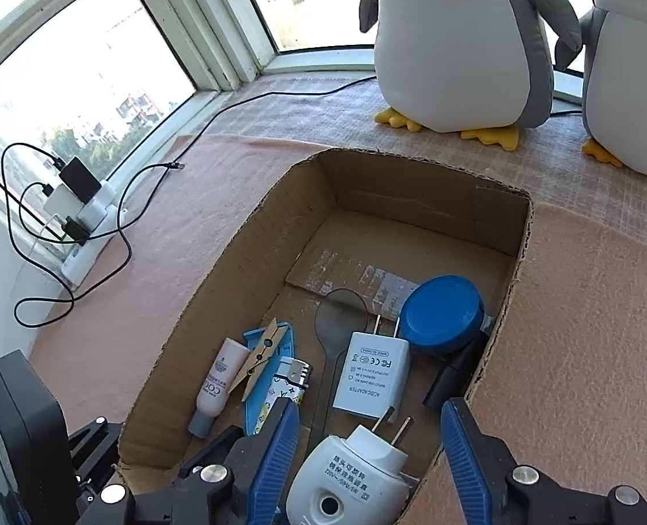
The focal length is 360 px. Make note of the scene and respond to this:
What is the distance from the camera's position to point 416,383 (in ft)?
0.641

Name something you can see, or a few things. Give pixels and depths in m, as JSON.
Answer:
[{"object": "pink felt cloth", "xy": [627, 375], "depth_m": 0.148}, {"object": "clothespin", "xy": [259, 359], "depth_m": 0.228}, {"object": "box", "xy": [506, 312], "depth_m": 0.143}, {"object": "white power strip", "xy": [77, 262], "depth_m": 0.415}]

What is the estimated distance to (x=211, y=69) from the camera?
21.67 inches

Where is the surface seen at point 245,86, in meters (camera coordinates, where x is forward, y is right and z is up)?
(0.569, -0.145, 0.315)

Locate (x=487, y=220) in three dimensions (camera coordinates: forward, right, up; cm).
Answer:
(21.1, 10.4, 2.9)

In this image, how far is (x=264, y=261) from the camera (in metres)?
0.255

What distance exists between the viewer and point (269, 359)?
23.0 cm

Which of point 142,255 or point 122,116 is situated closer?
point 142,255

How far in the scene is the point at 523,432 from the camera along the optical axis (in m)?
0.159

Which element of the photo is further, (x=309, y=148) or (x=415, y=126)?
(x=309, y=148)

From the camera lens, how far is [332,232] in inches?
11.09

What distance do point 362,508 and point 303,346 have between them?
12.7cm

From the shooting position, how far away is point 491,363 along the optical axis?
18.9 cm

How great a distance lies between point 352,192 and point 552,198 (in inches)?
6.37

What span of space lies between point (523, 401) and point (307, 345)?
143 millimetres

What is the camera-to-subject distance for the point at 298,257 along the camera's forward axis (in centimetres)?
27.8

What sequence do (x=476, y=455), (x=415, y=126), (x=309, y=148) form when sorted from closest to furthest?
(x=476, y=455) < (x=415, y=126) < (x=309, y=148)

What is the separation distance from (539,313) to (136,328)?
353mm
